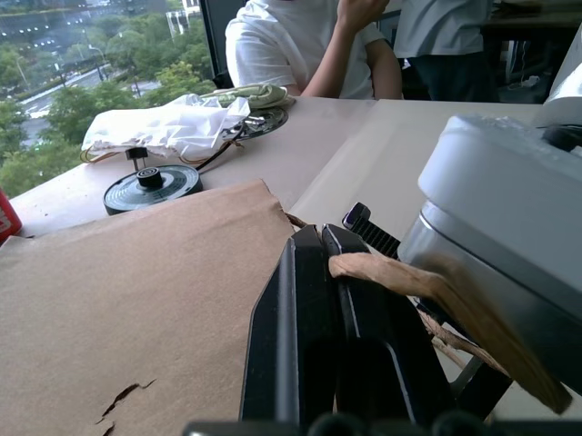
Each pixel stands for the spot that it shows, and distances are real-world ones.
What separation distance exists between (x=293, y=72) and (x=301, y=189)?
0.551 m

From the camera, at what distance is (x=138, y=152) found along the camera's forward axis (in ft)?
1.757

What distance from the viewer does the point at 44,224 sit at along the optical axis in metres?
0.434

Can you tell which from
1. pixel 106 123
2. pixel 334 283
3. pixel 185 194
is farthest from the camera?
pixel 106 123

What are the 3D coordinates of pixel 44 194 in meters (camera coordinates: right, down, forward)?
(-0.359, -0.037, 0.517)

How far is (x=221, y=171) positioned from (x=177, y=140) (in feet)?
0.307

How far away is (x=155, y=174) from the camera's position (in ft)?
1.513

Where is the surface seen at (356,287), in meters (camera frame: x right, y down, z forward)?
(0.012, 0.012, 0.064)

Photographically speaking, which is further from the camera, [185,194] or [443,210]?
[185,194]

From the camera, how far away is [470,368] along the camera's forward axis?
0.120 meters

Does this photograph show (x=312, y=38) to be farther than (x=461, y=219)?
Yes

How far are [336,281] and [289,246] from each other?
1.4cm

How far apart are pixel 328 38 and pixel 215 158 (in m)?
0.507

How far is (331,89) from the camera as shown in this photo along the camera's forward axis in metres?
0.820

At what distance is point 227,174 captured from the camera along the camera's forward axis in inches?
19.97

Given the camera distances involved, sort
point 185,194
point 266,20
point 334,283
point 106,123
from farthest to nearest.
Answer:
point 266,20 → point 106,123 → point 185,194 → point 334,283

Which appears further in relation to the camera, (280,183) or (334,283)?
(280,183)

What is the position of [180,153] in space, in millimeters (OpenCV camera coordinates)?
(-167, -101, 541)

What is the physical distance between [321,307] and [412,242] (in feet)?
0.101

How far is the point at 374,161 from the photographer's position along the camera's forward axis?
0.487m

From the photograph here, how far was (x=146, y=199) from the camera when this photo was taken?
1.440ft

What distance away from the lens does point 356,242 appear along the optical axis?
0.078 m

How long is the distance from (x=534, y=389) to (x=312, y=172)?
1.391ft
